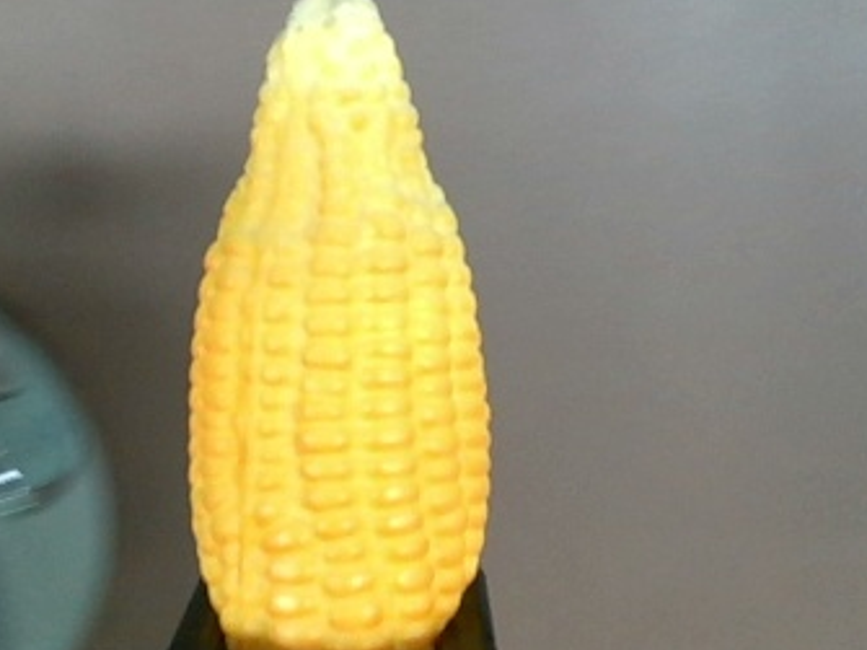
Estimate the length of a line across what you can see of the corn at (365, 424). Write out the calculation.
Physical span ≈ 4.1 cm
Opposite edges: (192, 424), (487, 424)
Span in pixels = 487 − 192 = 295 px
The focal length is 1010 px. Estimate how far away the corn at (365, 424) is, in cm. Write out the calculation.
Distance from the camera = focal length × physical span / span in pixels = 1010 × 4.1 / 295 = 14.0 cm
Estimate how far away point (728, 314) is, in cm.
47.0
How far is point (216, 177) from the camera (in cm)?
45.8
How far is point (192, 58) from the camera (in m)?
0.45
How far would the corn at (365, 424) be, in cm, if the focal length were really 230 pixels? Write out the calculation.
Distance from the camera = focal length × physical span / span in pixels = 230 × 4.1 / 295 = 3.2 cm
